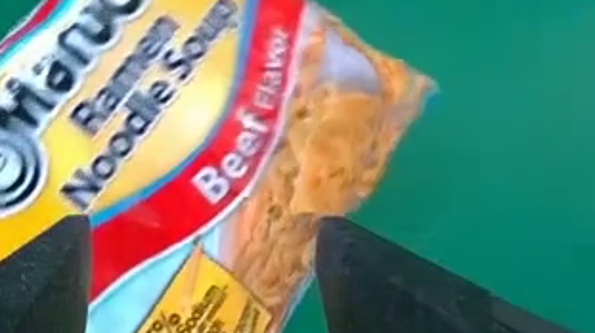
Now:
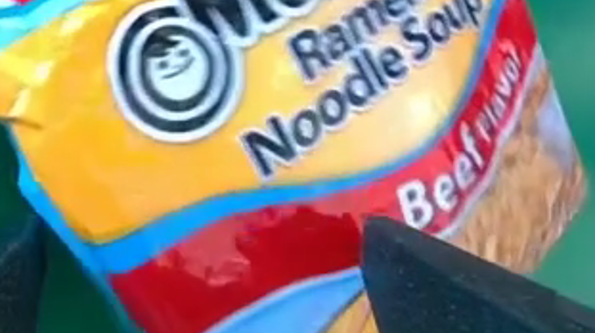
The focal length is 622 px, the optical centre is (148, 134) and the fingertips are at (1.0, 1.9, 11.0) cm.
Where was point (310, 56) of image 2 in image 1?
[90, 119]
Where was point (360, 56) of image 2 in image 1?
[130, 100]
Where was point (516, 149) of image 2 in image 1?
[303, 103]
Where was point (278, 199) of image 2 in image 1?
[100, 221]
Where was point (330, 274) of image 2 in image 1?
[155, 256]
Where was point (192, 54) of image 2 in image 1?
[5, 154]
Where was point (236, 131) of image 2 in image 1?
[54, 188]
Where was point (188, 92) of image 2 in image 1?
[12, 179]
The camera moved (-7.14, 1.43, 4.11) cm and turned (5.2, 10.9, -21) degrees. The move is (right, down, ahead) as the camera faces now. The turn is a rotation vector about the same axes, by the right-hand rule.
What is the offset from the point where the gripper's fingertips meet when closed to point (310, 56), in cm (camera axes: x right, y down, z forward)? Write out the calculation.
Match in image 1: (90, 119)
Lens distortion: small
Corrected for the turn = (90, 119) rotated by (-5.2, -10.9, 21) degrees = (-31, 132)
Shift in x = -31 - 310 = -341 px
Pixels from centre = -31 - 148 = -179 px
Depth = (focal length * move right - pixels from centre * move ahead) / shift = (622 * (-7.14) - (-179) * 4.11) / (-341) = (-4441.08 - (-735.69)) / (-341) = -3705.39 / (-341) = 10.9 cm
Right of the camera = (x - centre x) * depth / focal length = (310 - 148) * 10.9 / 622 = 2.8 cm
Down from the camera = (y - centre y) * depth / focal length = (56 - 134) * 10.9 / 622 = -1.4 cm
Offset = (right, down, depth) - fingertips = (2.8, -1.4, 10.9) - (1.0, 1.9, 11.0) = (1.8, -3.3, -0.1) cm
Would the fingertips close on that exact spot? no
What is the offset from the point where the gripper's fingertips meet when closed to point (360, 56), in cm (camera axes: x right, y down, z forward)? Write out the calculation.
Match in image 1: (130, 100)
Lens distortion: small
Corrected for the turn = (130, 100) rotated by (-5.2, -10.9, 21) degrees = (16, 129)
Shift in x = 16 - 360 = -344 px
Pixels from centre = 16 - 148 = -132 px
Depth = (focal length * move right - pixels from centre * move ahead) / shift = (622 * (-7.14) - (-132) * 4.11) / (-344) = (-4441.08 - (-542.52)) / (-344) = -3898.56 / (-344) = 11.3 cm
Right of the camera = (x - centre x) * depth / focal length = (360 - 148) * 11.3 / 622 = 3.9 cm
Down from the camera = (y - centre y) * depth / focal length = (56 - 134) * 11.3 / 622 = -1.4 cm
Offset = (right, down, depth) - fingertips = (3.9, -1.4, 11.3) - (1.0, 1.9, 11.0) = (2.9, -3.3, 0.3) cm
Would the fingertips close on that exact spot? no
